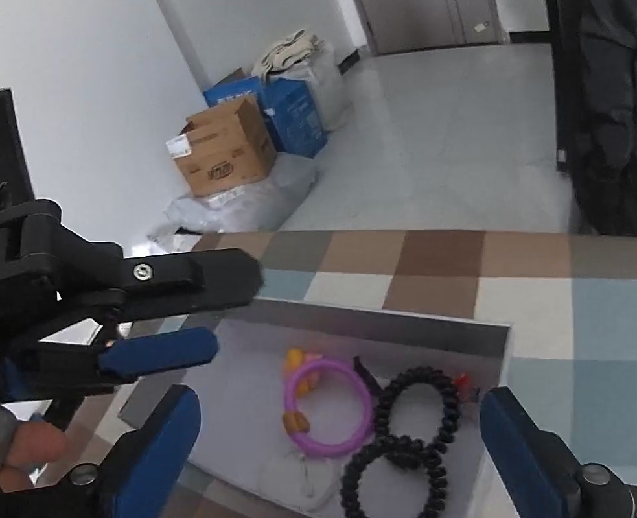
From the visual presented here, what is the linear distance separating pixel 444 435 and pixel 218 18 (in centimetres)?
161.8

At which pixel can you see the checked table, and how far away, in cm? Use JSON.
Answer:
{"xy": [622, 310], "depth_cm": 18.9}

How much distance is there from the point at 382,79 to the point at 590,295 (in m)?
1.97

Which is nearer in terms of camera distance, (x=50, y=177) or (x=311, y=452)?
(x=311, y=452)

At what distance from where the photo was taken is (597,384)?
0.549 ft

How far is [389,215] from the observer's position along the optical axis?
3.466 feet

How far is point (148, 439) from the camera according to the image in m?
0.08

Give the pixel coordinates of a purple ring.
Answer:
(329, 417)

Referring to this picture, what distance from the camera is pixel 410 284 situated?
0.27m

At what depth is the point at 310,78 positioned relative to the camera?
1.37 metres

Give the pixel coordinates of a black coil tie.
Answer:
(418, 408)

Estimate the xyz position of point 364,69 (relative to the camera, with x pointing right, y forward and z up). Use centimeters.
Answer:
(25.6, 215.4, 111.4)

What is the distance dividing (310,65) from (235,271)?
142.9cm

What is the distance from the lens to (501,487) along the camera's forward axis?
0.498ft

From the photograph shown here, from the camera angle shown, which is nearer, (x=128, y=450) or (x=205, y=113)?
(x=128, y=450)

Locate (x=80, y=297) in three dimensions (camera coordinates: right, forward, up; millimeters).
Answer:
(-60, 88, -9)

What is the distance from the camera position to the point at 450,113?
140.7 centimetres

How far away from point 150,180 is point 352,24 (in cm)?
178.5

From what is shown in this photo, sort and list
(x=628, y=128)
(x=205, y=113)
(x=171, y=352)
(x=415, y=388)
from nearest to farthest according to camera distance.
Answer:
(x=171, y=352) → (x=415, y=388) → (x=628, y=128) → (x=205, y=113)

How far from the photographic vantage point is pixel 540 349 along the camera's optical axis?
198 millimetres
